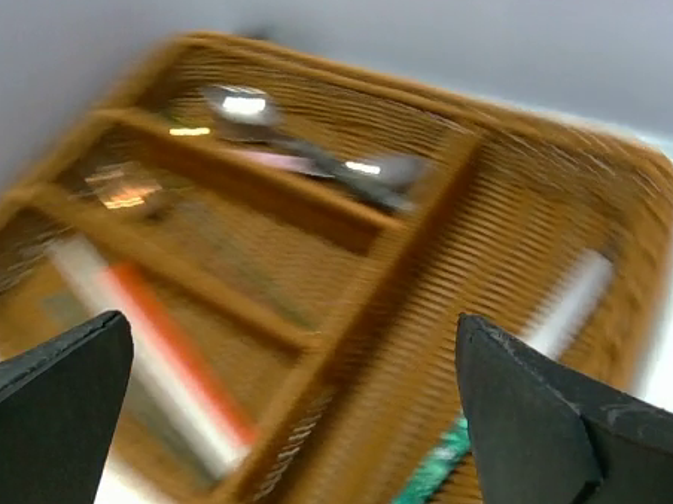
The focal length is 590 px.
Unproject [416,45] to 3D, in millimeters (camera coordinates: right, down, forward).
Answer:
(70, -183, 520)

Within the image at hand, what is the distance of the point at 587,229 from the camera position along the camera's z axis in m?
0.372

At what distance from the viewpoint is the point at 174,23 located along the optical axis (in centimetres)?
50.3

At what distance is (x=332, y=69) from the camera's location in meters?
0.435

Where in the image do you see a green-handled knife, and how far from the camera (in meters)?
(420, 485), 0.296 meters

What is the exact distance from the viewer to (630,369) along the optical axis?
277mm

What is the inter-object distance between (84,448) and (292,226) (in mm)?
304

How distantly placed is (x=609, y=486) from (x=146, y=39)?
0.500 metres

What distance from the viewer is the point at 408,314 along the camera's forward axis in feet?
1.181

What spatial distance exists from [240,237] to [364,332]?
13.6 centimetres

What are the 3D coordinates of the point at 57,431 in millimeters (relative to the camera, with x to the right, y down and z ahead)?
(-51, 33, 105)

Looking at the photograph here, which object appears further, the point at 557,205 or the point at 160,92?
the point at 160,92

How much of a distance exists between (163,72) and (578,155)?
1.054 feet

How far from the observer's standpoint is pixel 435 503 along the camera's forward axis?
0.298 metres

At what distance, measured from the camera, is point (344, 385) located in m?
0.335

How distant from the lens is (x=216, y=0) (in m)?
0.535

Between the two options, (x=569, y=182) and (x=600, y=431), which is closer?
(x=600, y=431)

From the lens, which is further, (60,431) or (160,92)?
(160,92)
